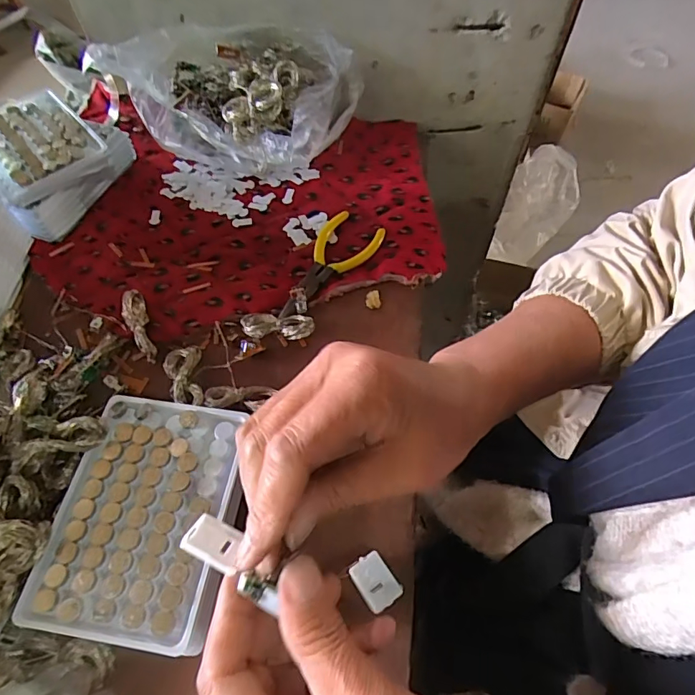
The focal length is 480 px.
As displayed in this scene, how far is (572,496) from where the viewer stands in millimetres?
229

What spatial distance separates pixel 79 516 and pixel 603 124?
181.9 centimetres

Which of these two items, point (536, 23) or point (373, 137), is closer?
point (536, 23)

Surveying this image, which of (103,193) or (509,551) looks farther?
(103,193)

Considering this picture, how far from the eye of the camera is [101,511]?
26.5 centimetres

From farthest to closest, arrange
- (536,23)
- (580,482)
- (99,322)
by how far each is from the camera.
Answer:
1. (536,23)
2. (99,322)
3. (580,482)

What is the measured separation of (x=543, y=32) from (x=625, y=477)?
1.296 feet

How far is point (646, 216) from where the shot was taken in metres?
0.351

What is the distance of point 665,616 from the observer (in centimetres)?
18.9

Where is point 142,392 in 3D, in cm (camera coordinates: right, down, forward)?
(-14.7, 3.3, 34.3)

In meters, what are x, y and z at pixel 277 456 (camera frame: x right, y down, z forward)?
(-0.027, 0.042, 0.182)

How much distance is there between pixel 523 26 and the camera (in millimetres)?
408

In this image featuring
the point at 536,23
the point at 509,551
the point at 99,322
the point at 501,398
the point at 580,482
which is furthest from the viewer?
the point at 536,23

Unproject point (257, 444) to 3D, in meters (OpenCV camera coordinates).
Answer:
(-0.037, 0.040, 0.196)

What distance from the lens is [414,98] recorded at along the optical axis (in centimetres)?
47.2

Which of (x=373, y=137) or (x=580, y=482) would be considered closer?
(x=580, y=482)

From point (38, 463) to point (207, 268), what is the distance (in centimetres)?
18.6

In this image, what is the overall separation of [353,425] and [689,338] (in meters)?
0.159

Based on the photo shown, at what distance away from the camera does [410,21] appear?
40.4 cm

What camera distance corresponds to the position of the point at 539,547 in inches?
12.26

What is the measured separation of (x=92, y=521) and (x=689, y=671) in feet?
0.948

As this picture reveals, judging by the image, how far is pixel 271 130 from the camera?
42.8cm

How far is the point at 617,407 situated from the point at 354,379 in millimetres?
145
